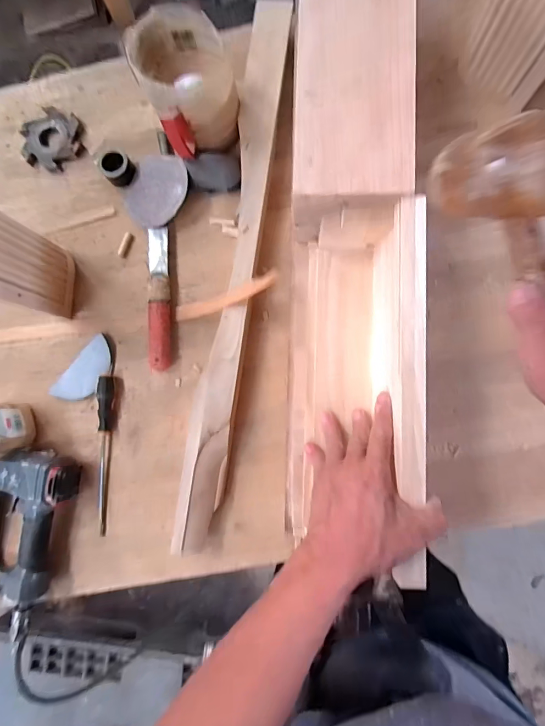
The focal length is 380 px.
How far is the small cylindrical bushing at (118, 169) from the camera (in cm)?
59.4
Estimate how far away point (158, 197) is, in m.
0.579
